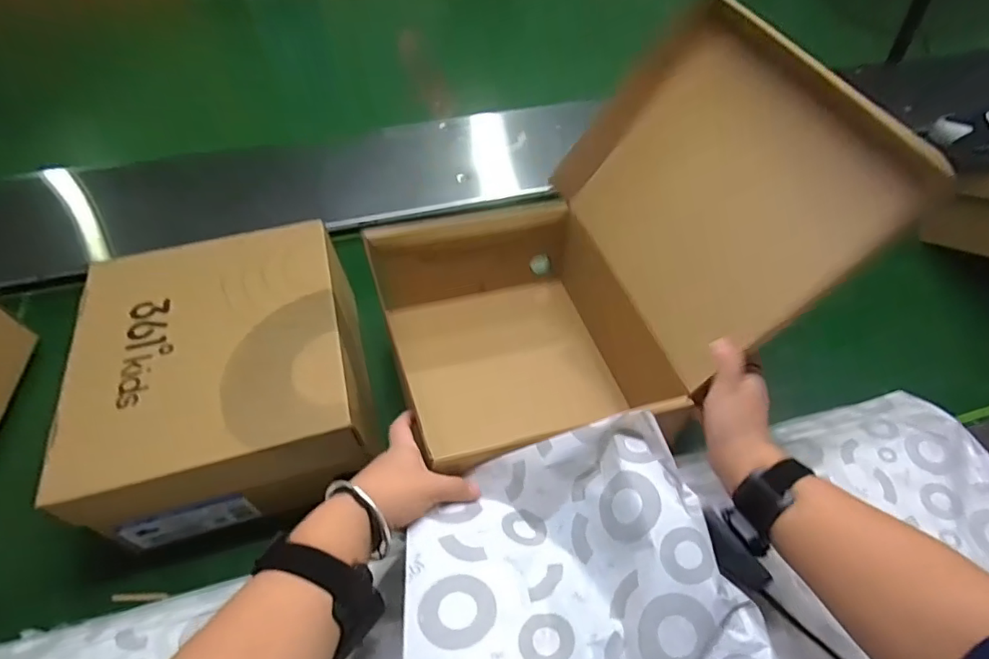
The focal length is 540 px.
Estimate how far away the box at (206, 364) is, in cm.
54.5
